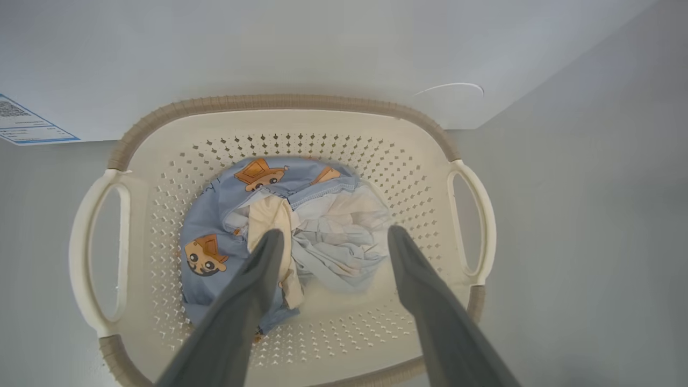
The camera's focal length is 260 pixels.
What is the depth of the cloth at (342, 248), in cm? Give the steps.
Physical span ~ 12.0 cm
Edges: (342, 191), (342, 291)
Span in the image = 291 - 191 = 100 px
Distance = focal length * physical span / span in the image = 260 * 12.0 / 100 = 31.2 cm
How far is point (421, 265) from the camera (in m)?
0.079
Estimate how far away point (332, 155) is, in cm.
31.0
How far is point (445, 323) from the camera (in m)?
0.064
